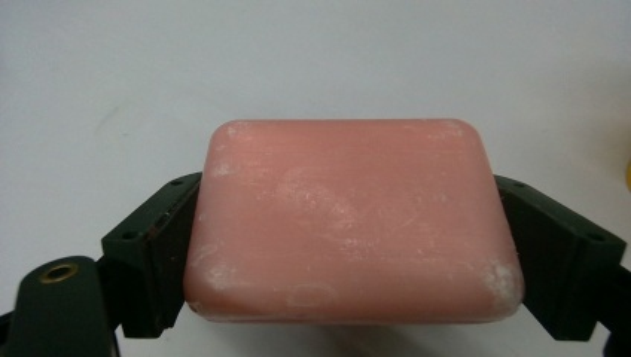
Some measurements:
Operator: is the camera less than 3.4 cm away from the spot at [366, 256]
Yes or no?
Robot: No
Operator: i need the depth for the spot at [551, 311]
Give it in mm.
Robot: Somewhere near 70 mm.
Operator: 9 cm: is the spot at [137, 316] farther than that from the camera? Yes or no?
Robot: No
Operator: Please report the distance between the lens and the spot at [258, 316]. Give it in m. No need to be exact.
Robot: Looks like 0.07 m.
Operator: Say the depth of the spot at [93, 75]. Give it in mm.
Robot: 200 mm, roughly.
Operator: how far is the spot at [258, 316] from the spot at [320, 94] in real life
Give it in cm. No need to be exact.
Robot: 13 cm or so.
